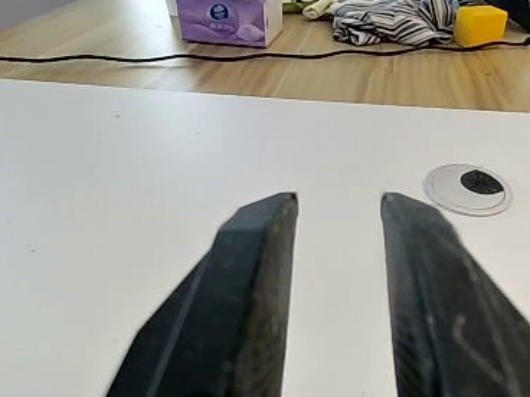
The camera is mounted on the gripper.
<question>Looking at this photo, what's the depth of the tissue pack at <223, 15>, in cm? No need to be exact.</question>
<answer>56</answer>
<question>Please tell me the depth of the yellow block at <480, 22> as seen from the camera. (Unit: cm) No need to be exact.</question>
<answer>57</answer>
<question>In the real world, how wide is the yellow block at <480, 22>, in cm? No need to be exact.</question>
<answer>6</answer>
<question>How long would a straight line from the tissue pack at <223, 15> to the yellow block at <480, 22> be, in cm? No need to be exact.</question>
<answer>33</answer>
